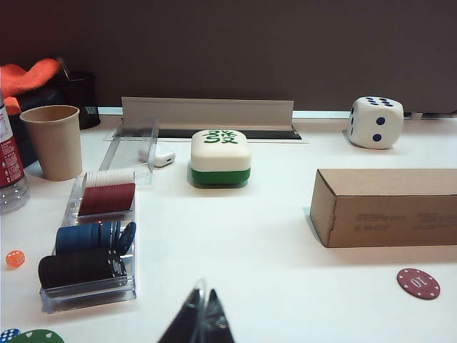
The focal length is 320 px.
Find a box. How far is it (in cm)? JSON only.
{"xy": [362, 207], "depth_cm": 34.4}
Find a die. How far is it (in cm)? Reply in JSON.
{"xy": [375, 126], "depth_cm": 60.1}
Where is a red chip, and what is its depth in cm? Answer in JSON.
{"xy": [413, 280], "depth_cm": 32.4}
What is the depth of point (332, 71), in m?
0.714
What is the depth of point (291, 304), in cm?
29.4
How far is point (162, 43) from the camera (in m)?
0.663
